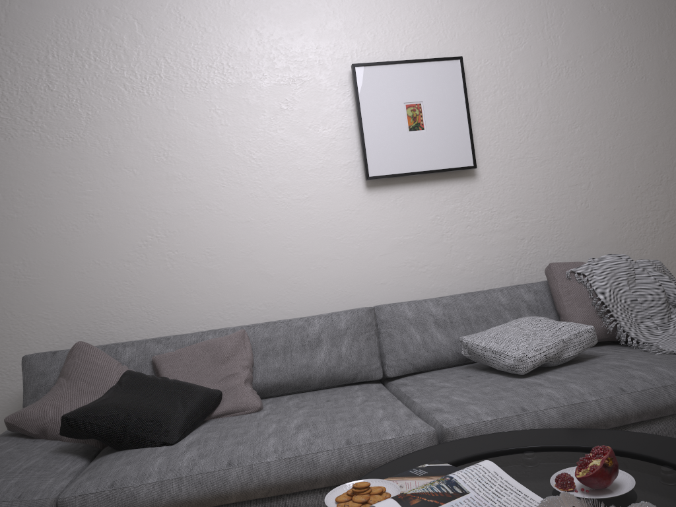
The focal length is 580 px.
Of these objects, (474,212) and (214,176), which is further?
(474,212)

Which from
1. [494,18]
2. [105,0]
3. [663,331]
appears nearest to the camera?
[663,331]

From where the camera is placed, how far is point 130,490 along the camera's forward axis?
162 centimetres

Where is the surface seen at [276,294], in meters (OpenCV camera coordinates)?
(-0.41, 0.20, 2.85)

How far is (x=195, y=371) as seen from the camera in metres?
2.33

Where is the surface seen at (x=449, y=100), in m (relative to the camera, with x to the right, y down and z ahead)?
(0.44, -0.78, 2.96)

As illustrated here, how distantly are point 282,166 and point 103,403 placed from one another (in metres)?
1.38

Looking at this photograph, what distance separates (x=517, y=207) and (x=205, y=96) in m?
1.68

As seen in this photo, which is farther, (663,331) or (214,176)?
(214,176)

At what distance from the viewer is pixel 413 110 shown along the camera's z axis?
9.59 feet

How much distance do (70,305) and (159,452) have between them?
1.19 m

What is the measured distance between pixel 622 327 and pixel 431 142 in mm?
1238

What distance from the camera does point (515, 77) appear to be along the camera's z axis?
310cm

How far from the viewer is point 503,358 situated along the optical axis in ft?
7.31

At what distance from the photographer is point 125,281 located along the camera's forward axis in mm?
2727

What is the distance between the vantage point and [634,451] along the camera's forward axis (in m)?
1.36

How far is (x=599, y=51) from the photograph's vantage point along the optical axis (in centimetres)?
318

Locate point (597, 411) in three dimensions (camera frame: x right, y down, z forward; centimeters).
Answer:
(75, 50, 186)

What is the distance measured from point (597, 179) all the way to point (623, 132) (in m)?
0.31

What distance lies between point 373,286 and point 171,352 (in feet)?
3.37

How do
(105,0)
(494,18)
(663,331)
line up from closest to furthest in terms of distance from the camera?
(663,331) < (105,0) < (494,18)

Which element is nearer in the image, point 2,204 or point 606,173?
point 2,204

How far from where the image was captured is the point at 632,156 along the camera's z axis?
3.20 metres
